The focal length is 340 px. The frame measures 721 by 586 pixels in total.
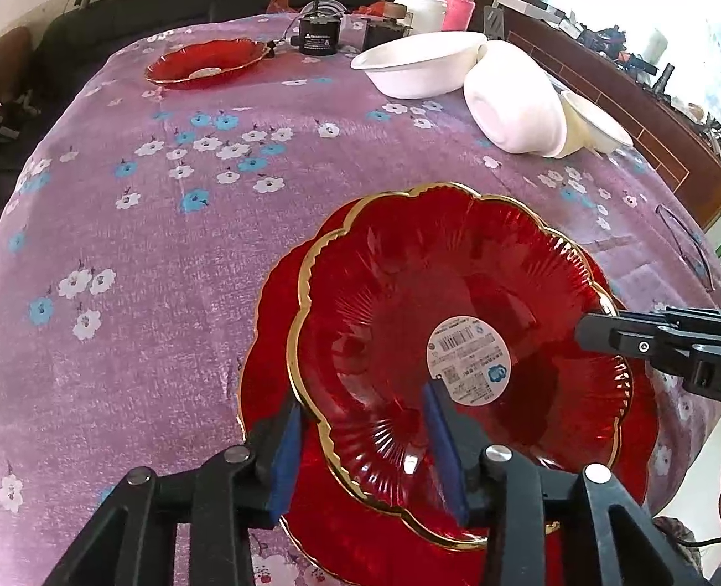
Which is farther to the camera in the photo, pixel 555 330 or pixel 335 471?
pixel 555 330

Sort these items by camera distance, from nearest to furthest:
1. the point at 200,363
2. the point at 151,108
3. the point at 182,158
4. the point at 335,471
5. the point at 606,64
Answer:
the point at 335,471 < the point at 200,363 < the point at 182,158 < the point at 151,108 < the point at 606,64

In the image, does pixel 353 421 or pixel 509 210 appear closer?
pixel 353 421

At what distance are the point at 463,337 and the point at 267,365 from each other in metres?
0.09

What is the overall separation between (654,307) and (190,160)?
1.406 ft

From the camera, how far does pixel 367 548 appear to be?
86 mm

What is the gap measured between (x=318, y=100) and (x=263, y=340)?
286mm

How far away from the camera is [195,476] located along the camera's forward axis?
69mm

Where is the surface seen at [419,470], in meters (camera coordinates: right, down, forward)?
(0.021, 0.064, 0.109)

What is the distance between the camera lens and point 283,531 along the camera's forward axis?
0.11m

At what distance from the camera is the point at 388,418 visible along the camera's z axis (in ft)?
0.40

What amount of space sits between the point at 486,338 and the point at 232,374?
0.12 m

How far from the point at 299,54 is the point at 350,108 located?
19.5 centimetres

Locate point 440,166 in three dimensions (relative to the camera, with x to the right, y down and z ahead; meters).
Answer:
(0.067, -0.108, 0.270)

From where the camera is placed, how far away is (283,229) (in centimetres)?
21.0

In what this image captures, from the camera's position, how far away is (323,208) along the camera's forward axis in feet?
0.73

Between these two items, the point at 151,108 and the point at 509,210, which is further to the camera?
the point at 151,108

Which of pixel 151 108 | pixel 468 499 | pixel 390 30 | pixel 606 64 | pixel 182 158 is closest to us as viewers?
pixel 468 499

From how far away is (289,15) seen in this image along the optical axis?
1.630 feet

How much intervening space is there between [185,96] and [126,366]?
30.6 cm

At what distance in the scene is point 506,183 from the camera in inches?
10.69

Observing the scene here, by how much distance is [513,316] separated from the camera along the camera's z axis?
0.16 metres

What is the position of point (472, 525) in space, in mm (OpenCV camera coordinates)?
(25, 52, 60)
